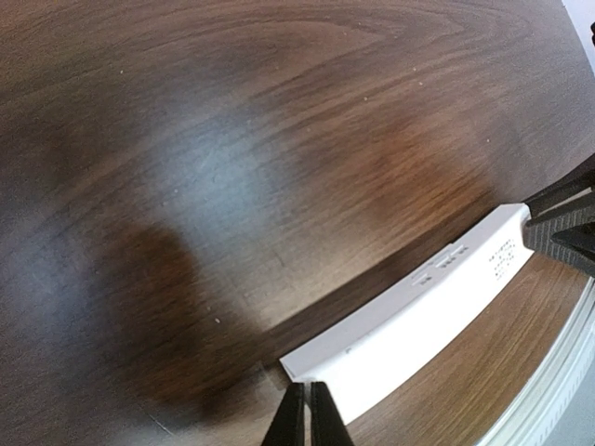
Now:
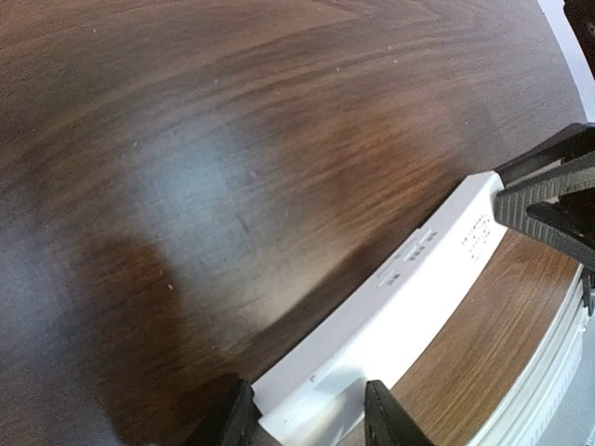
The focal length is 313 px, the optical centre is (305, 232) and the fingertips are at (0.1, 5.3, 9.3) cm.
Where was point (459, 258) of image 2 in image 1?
[484, 274]
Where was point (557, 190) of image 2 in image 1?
[579, 220]
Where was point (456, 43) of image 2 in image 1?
[479, 55]
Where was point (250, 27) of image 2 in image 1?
[278, 60]
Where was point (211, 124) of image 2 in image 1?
[248, 167]
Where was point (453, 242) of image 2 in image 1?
[480, 259]
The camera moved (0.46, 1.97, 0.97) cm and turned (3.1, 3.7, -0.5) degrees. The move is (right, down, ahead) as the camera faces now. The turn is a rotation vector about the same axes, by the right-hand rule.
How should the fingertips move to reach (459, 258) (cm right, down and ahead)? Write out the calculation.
Match in image 1: (484, 274)
Lens distortion: too large to triangulate
Depth by eye: about 11.7 cm
Right of the camera: about 6.3 cm
Down from the camera: about 1.1 cm
From the fingertips = (right, down, depth) - fingertips = (6.3, 1.1, 11.7) - (0.1, 5.3, 9.3) = (6.2, -4.2, 2.4) cm
Between the fingers? no
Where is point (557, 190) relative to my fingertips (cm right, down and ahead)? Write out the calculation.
Match in image 1: (579, 220)
Lens distortion: too large to triangulate
Depth by eye: about 10.7 cm
Right of the camera: about 11.1 cm
Down from the camera: about -1.9 cm
From the fingertips = (right, down, depth) - fingertips = (11.1, -1.9, 10.7) - (0.1, 5.3, 9.3) = (11.0, -7.2, 1.4) cm
Between the fingers? no
